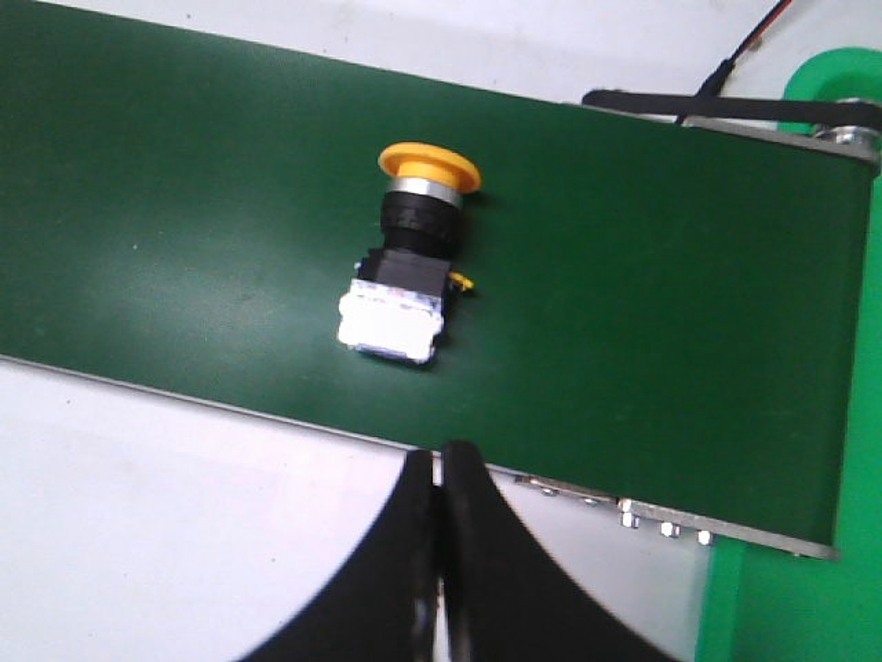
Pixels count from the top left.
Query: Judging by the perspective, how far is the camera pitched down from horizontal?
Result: 79°
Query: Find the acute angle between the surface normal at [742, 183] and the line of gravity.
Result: 1°
